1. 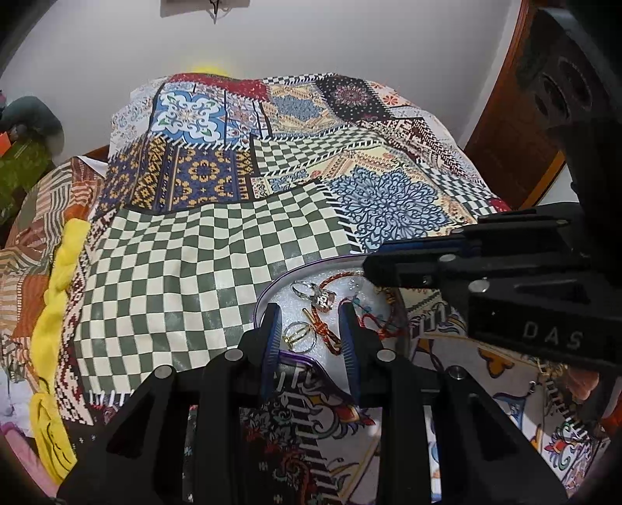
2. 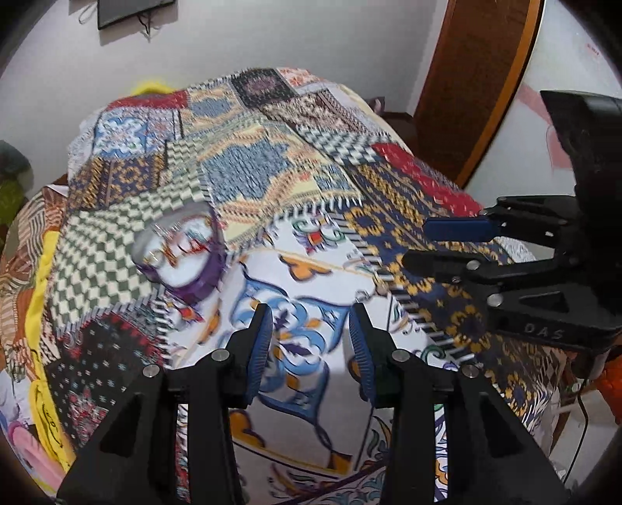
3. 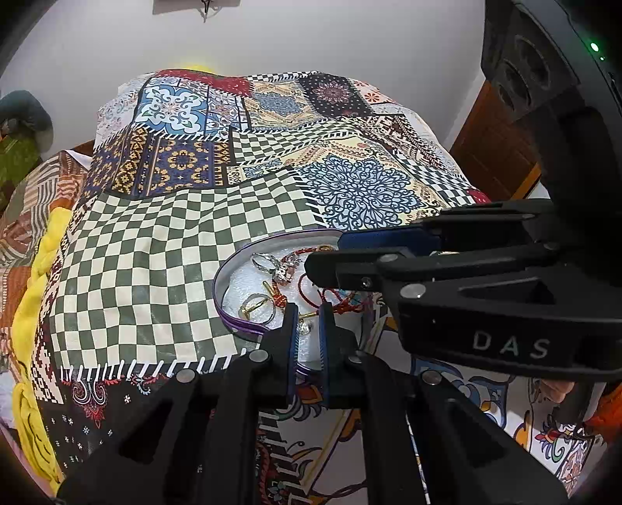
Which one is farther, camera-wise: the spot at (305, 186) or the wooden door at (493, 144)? wooden door at (493, 144)
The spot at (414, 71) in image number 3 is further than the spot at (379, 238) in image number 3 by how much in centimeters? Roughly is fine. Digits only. 104
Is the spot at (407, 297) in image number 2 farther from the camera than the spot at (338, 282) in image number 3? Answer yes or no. yes
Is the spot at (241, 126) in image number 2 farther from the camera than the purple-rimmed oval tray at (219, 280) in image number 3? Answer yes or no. yes
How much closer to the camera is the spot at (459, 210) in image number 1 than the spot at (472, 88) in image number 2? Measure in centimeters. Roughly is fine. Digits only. 90
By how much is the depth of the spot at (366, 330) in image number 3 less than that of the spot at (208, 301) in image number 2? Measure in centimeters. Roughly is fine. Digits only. 6
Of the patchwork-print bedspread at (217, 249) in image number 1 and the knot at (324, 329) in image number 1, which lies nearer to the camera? knot
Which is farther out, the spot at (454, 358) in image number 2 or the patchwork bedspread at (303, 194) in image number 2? patchwork bedspread at (303, 194) in image number 2
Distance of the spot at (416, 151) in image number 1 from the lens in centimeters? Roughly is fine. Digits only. 39
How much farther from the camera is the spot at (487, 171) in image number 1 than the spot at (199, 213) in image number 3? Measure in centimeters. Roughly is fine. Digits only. 126
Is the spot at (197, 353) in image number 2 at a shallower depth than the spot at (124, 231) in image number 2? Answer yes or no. yes
